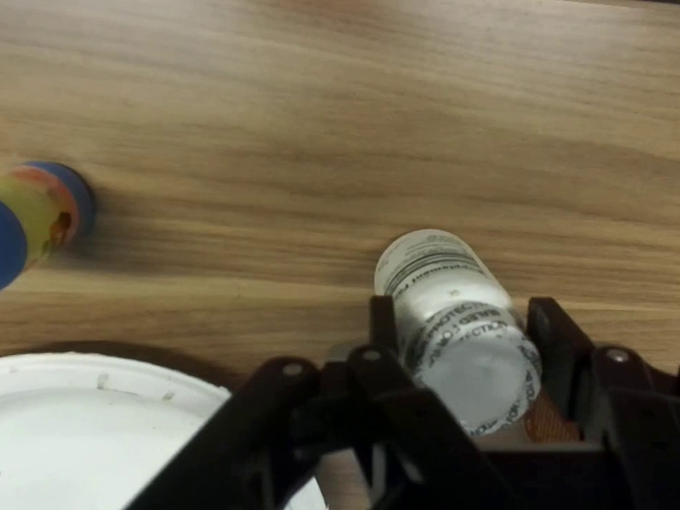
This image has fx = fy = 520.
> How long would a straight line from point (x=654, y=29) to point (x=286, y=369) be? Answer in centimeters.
Estimated: 19.6 cm.
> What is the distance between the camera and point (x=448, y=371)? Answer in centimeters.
That's 15.1 cm.
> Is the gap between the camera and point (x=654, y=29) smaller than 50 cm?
Yes.
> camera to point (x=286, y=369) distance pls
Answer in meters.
0.116 m from the camera.
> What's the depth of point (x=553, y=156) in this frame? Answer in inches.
Somewhere near 8.4 in.
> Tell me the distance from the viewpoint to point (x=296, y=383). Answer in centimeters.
I'd say 11.3 cm.
